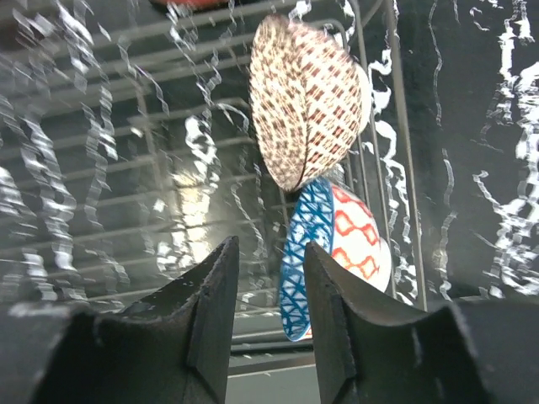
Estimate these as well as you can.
The brown-patterned bowl located at (x=309, y=88) is roughly 85 millimeters across.
Seen from the camera, the dish rack located at (x=163, y=157) lies at a depth of 321 millimeters.
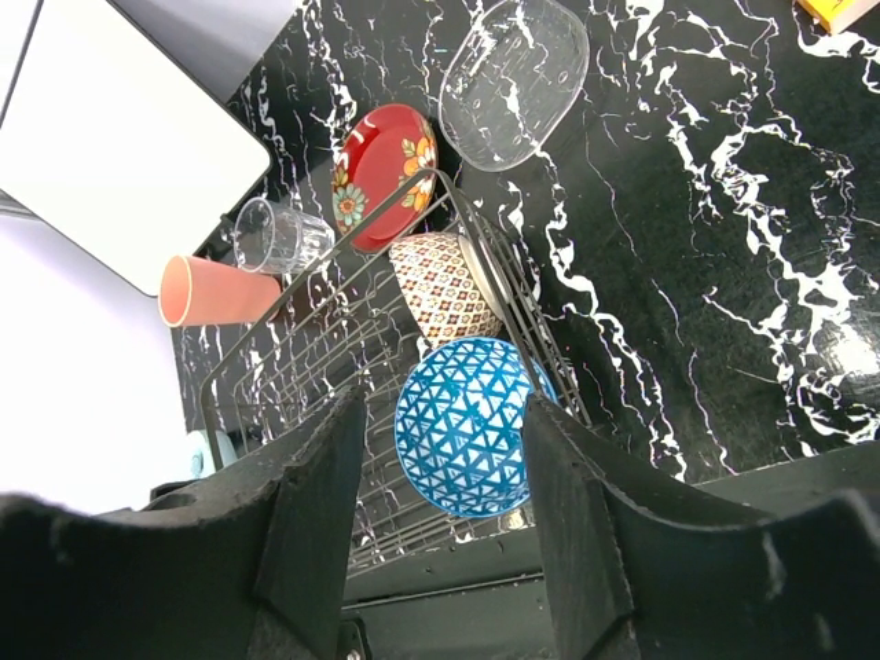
The beige bowl located at (x=450, y=308) is roughly 52 millimeters across.
Seen from the camera, the blue patterned bowl located at (x=462, y=398) lies at a depth of 372 millimeters.
